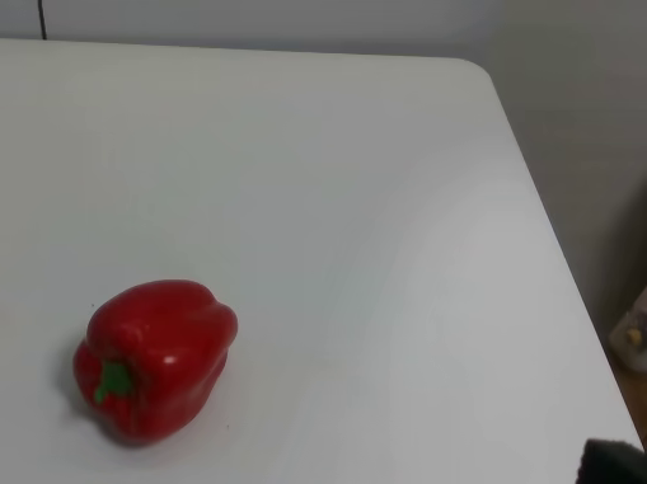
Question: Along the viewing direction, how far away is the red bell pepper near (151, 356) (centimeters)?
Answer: 36.7 centimeters

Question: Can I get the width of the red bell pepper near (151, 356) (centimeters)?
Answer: 7.2 centimeters

